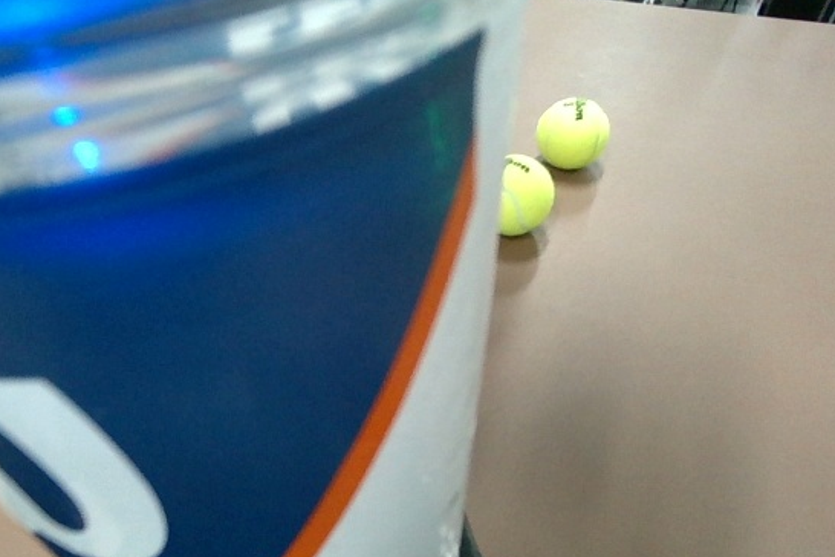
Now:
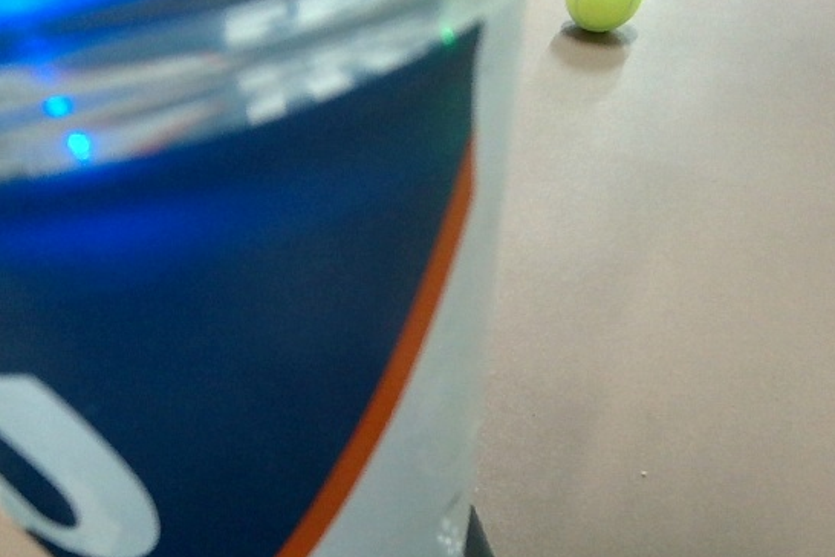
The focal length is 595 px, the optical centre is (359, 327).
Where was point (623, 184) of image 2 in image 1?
[586, 354]
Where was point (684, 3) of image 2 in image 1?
[647, 134]
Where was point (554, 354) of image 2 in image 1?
[519, 551]
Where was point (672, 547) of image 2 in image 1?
out of view
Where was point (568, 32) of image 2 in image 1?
hidden
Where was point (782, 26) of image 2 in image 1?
[735, 162]
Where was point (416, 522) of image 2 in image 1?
moved
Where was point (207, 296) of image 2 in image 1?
moved
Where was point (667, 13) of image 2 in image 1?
[631, 145]
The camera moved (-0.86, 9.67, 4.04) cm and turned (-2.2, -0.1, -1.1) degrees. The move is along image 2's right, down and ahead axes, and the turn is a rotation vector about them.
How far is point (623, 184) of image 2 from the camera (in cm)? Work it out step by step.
In image 1: (586, 354)
Lens distortion: small
With the camera's turn undone = (586, 354) rotated by (2.2, 0.1, 1.1) degrees = (587, 336)
Disparity in y = 336 - 184 = 152 px
Pixels from centre = 336 - 327 = 9 px
Depth = (focal length * move down - pixels from centre * move ahead) / disparity = (595 * 9.67 - 9 * 4.04) / 152 = (5753.65 - 36.36) / 152 = 5717.29 / 152 = 37.6 cm
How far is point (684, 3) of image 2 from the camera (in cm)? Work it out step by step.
In image 1: (647, 134)
Lens distortion: small
With the camera's turn undone = (647, 134) rotated by (2.2, 0.1, 1.1) degrees = (656, 114)
Disparity in y = 114 - 3 = 111 px
Pixels from centre = 114 - 327 = -213 px
Depth = (focal length * move down - pixels from centre * move ahead) / disparity = (595 * 9.67 - (-213) * 4.04) / 111 = (5753.65 - (-860.52)) / 111 = 6614.17 / 111 = 59.6 cm
